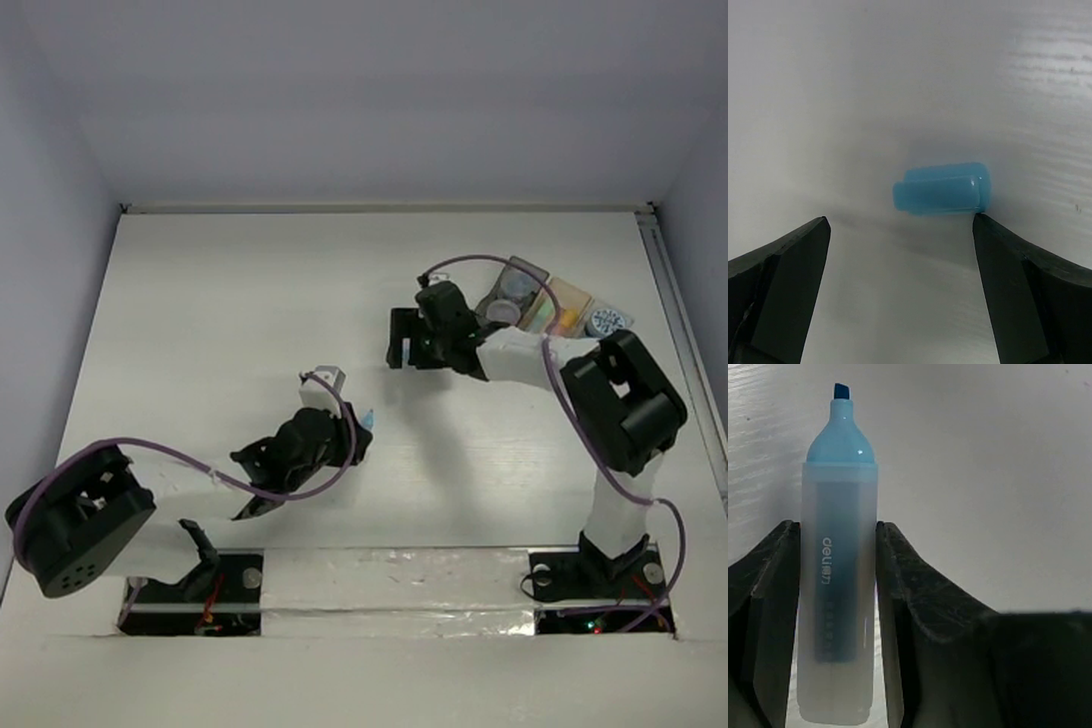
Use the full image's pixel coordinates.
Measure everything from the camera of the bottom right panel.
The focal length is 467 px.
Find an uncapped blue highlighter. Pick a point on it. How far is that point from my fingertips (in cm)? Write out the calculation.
Where the fingertips would meet: at (837, 531), depth ≈ 14.9 cm
Uncapped blue highlighter: at (837, 580), depth ≈ 13.9 cm
Ahead = object depth − fingertip depth = 13.9 − 14.9 = -1.0 cm
Right of the fingertips ≈ 0.0 cm
Down from the fingertips ≈ 1.4 cm
Total distance = √(ahead² + right² + down²) = √((-1.0)² + 0.0² + 1.4²) = 1.7 cm
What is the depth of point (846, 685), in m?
0.14
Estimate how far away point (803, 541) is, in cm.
14.4
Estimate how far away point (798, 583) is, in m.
0.13
